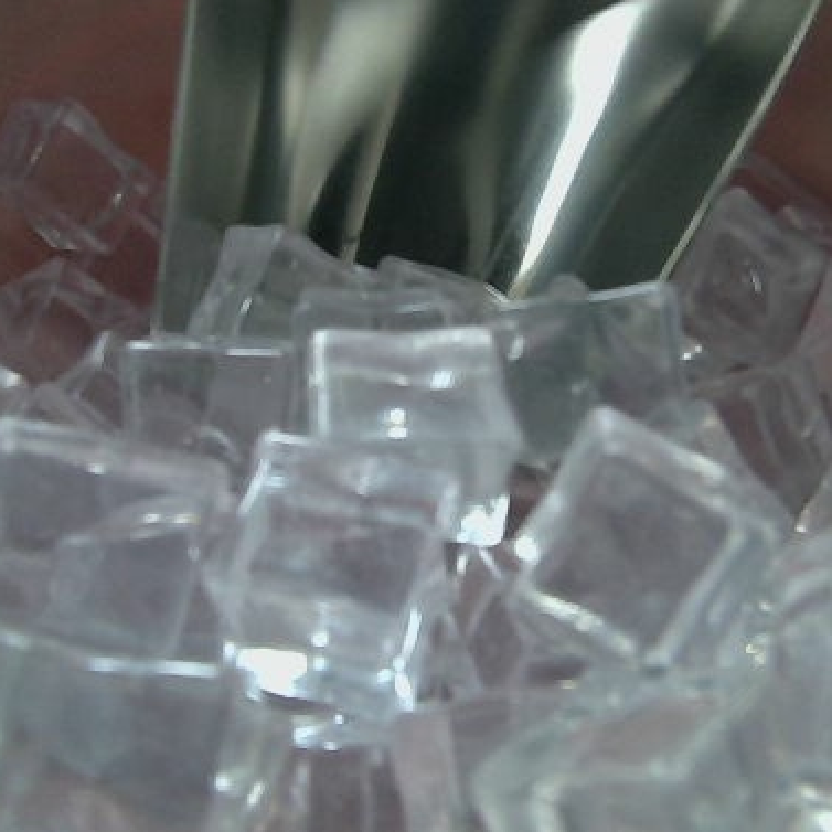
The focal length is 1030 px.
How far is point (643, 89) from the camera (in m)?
0.167
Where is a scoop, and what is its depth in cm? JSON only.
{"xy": [488, 54], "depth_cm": 16.6}
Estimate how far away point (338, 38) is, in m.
0.165
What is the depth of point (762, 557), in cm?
10.5
